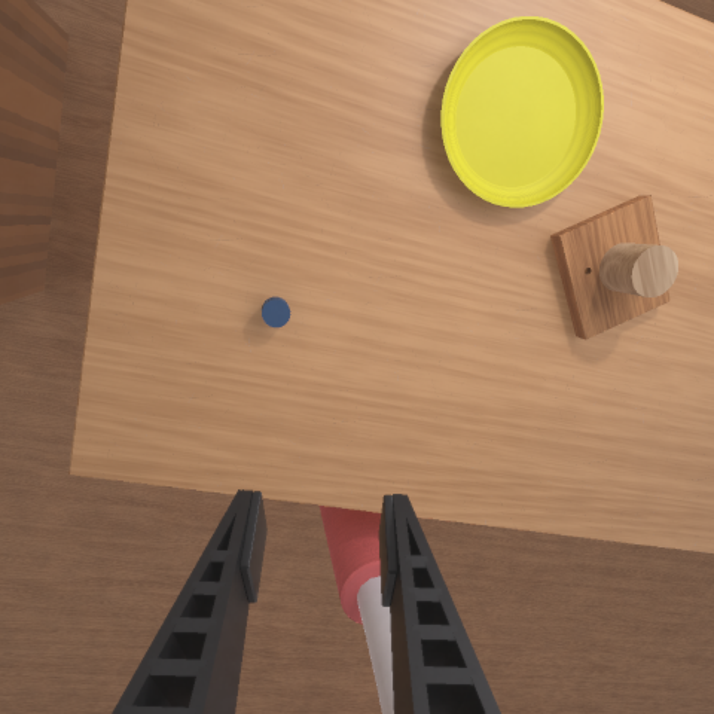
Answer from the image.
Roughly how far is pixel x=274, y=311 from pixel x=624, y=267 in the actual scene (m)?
0.334 metres
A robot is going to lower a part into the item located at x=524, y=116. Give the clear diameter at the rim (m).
0.153 metres
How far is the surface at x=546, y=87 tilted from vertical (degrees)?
90°
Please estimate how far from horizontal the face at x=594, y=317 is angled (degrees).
0°
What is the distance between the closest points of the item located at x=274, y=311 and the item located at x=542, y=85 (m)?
0.196 metres
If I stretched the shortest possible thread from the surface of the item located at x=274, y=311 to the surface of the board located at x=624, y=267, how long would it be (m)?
0.275 metres
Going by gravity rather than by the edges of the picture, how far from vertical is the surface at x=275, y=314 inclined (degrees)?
90°
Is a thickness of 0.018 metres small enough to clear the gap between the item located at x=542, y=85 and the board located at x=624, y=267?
Yes
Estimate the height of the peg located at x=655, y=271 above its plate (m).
0.045 metres
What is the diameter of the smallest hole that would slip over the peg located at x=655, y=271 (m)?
0.049 metres
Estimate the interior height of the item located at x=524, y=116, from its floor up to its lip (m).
0.014 metres
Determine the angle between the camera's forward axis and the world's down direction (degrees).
20°
